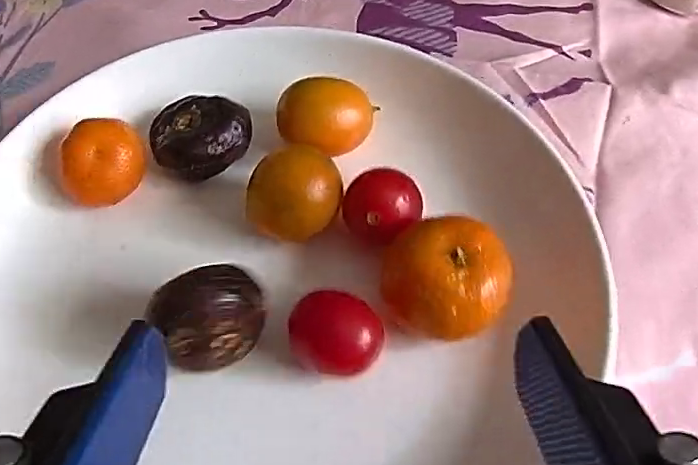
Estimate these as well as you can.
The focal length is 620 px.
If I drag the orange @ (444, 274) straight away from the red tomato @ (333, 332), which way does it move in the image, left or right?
Right
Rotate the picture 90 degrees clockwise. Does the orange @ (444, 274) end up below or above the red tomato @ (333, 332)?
Below
